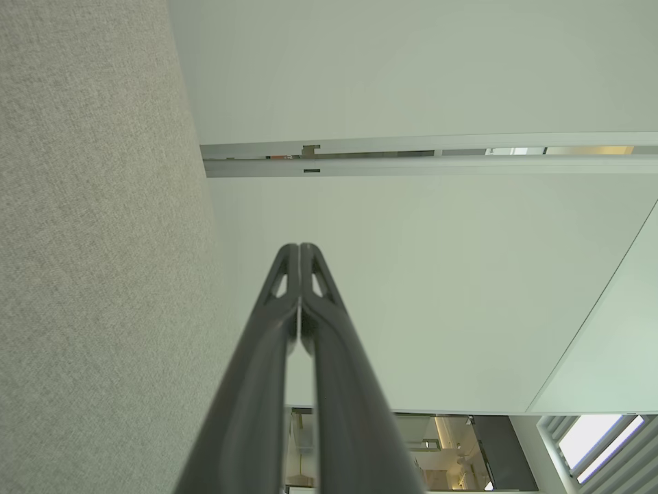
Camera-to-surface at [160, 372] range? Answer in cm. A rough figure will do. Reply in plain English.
About 27 cm.
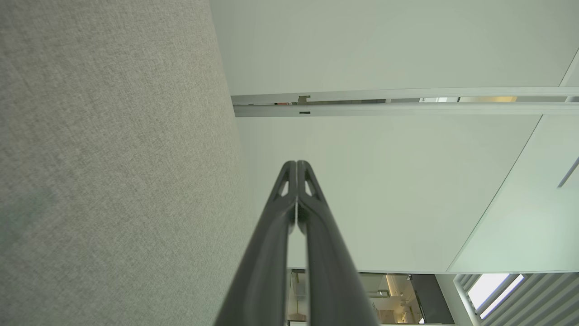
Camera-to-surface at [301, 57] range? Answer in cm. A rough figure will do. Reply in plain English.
About 62 cm.
